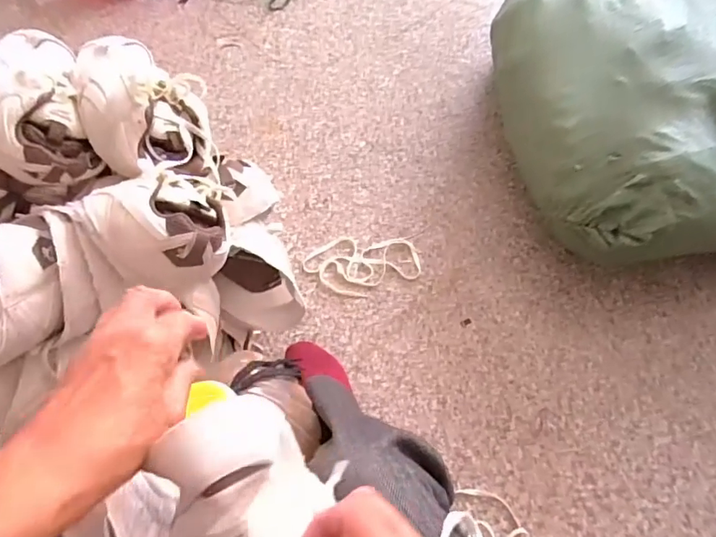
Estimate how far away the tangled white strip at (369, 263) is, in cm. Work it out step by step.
Endpoints: (300, 266), (421, 268)
Physical span ≈ 23.8 cm
Span in pixels = √((421 - 300)² + (268 - 266)²) = 121 px
Focal length ≈ 490 px
Distance from the camera = focal length × physical span / span in pixels = 490 × 23.8 / 121 = 96.4 cm
